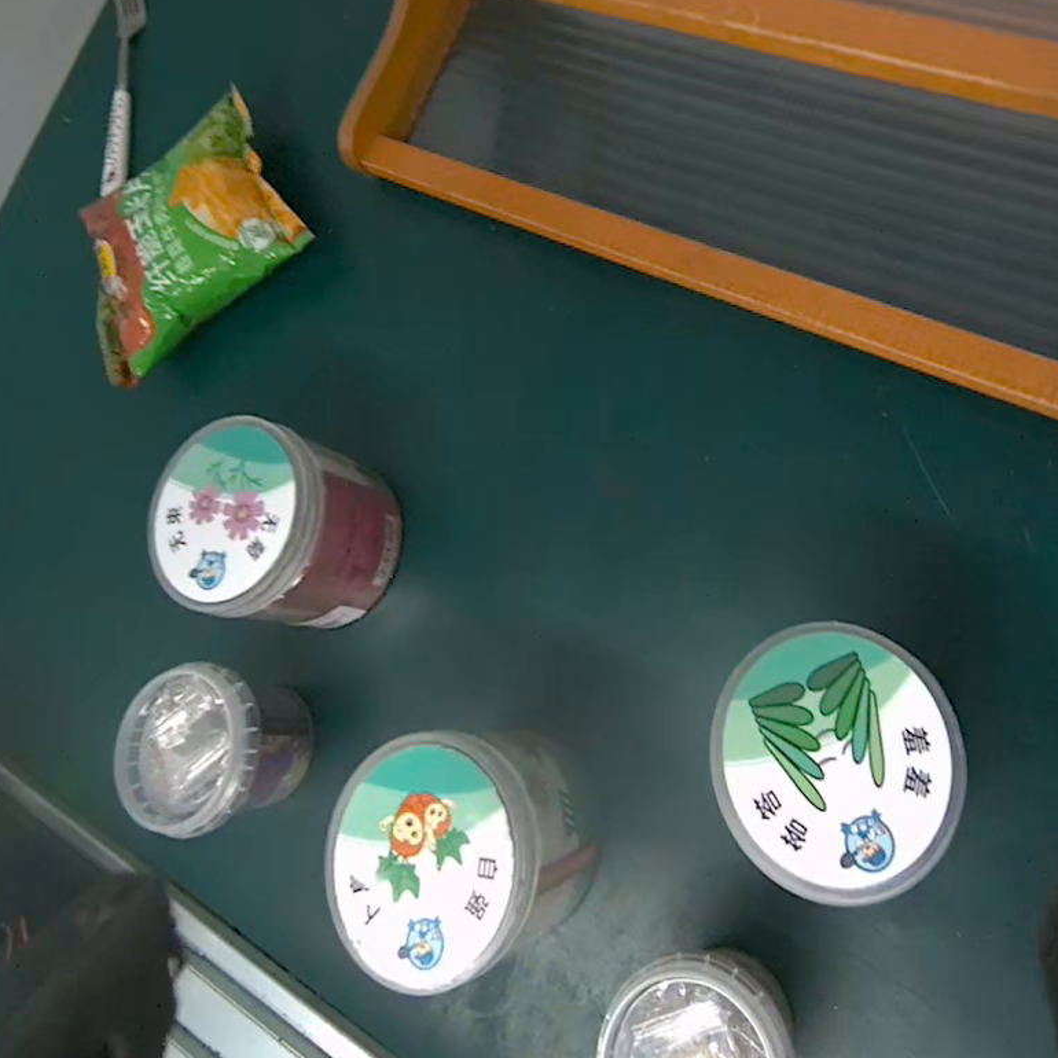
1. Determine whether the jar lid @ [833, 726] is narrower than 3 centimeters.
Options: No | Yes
No
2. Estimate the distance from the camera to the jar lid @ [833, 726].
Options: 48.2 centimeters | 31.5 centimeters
31.5 centimeters
